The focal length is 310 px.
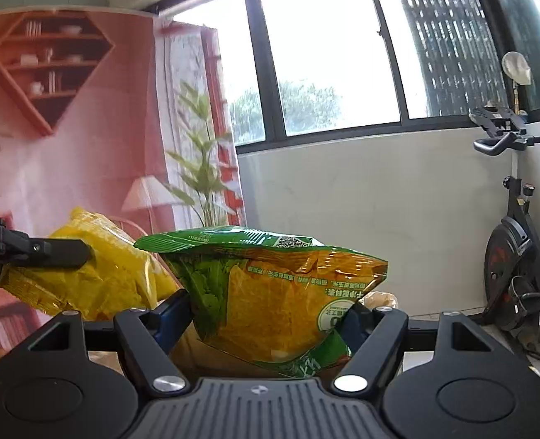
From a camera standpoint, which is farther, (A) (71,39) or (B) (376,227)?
(B) (376,227)

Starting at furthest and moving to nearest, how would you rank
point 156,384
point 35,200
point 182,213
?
point 182,213 → point 35,200 → point 156,384

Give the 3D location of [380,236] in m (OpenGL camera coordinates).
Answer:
(0.588, -0.092, -1.572)

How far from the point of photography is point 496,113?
3.447ft

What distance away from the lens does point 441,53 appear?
56.14 inches

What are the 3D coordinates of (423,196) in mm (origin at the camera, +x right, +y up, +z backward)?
(798, 116, -1468)

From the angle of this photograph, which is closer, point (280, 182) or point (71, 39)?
point (71, 39)

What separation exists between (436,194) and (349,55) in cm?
93.7

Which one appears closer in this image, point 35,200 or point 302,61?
point 35,200

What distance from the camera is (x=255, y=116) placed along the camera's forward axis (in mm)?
1808

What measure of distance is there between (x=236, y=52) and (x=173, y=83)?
0.719m

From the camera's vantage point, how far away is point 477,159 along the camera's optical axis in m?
1.338

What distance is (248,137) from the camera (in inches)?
72.29

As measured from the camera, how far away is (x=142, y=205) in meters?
1.168

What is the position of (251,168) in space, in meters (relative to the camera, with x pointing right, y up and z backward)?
(-0.101, 0.287, -1.730)

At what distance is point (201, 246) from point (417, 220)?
1594mm

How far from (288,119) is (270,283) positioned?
5.791 ft

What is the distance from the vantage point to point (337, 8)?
5.087 feet

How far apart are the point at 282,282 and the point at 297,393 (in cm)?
6.3

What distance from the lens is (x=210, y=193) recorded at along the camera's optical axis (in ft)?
4.633

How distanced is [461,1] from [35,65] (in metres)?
2.275

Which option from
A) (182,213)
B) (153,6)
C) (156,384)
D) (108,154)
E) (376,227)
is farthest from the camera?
(153,6)

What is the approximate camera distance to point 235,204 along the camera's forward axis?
1525mm
